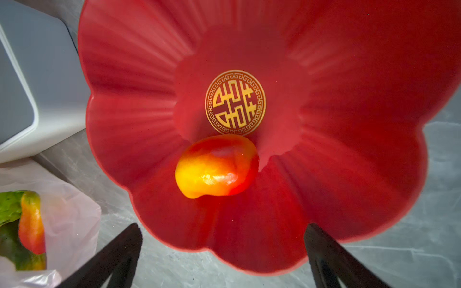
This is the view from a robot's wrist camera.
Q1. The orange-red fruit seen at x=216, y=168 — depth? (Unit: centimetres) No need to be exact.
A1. It's roughly 13cm from the lens.

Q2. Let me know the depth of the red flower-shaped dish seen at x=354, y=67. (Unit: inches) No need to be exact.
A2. Depth: 4in.

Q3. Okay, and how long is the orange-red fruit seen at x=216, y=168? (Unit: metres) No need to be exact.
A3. Roughly 0.07m.

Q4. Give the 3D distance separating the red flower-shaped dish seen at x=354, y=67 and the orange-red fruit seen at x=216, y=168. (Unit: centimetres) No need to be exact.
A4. It comes to 12cm.

